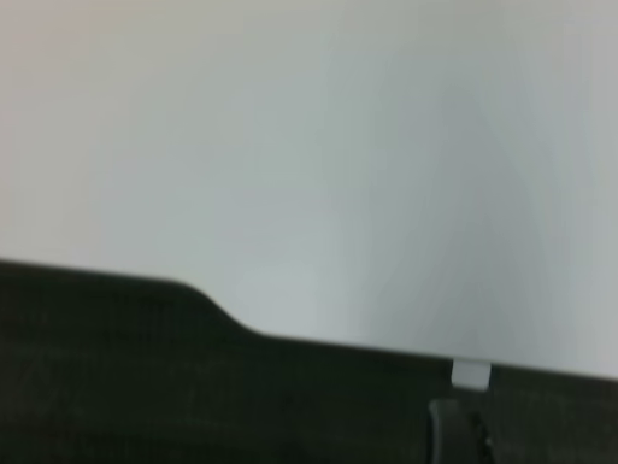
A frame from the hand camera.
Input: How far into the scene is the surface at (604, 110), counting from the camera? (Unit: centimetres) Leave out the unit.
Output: 45.5
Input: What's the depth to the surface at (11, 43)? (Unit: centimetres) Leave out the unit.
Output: 46.2
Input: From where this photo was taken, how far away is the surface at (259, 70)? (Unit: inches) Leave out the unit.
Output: 18.1
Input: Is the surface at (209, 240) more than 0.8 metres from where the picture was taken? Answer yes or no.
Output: No
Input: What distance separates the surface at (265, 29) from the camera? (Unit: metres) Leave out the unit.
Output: 0.464
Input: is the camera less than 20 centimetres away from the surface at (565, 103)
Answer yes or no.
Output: No
